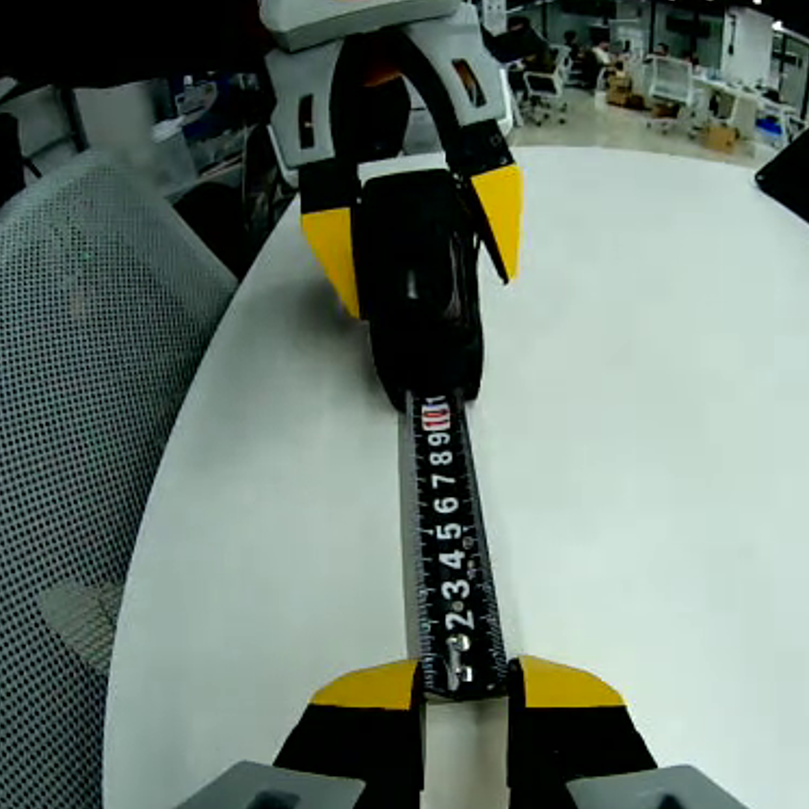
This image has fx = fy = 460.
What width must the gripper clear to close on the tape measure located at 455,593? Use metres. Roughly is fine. Roughly 0.02 metres.
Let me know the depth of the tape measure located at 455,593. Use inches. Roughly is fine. Roughly 5 inches.
